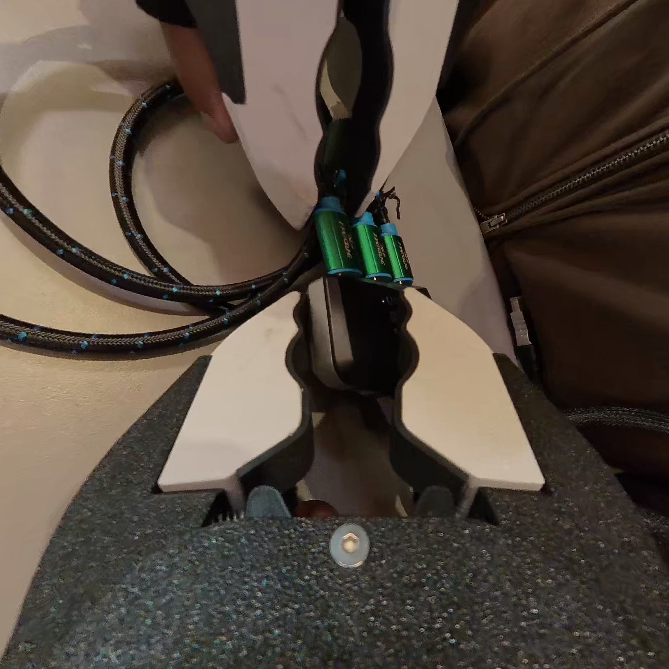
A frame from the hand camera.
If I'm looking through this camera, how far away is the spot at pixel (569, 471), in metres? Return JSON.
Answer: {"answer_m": 0.063}
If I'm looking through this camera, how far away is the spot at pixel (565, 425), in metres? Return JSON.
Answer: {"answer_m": 0.071}
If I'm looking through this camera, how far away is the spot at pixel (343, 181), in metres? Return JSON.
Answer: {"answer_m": 0.140}
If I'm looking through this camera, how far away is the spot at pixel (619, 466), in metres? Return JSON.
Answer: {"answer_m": 0.219}
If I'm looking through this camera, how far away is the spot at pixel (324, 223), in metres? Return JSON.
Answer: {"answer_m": 0.129}
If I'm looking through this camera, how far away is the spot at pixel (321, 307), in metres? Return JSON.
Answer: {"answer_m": 0.114}
